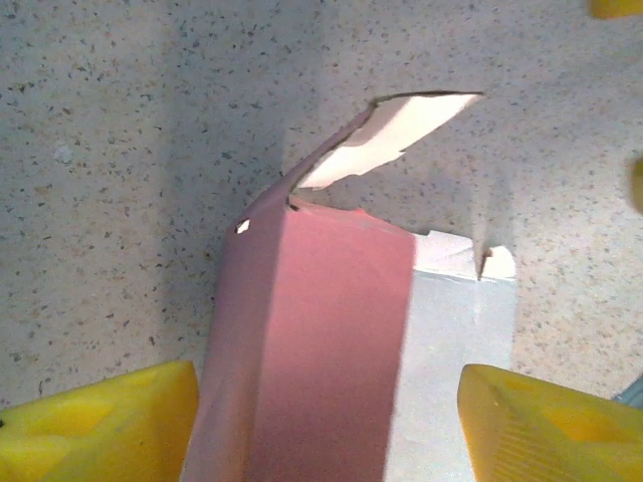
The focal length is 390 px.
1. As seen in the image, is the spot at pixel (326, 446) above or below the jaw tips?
Below.
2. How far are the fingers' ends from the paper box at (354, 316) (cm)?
2.9cm.
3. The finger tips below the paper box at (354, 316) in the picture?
Yes.
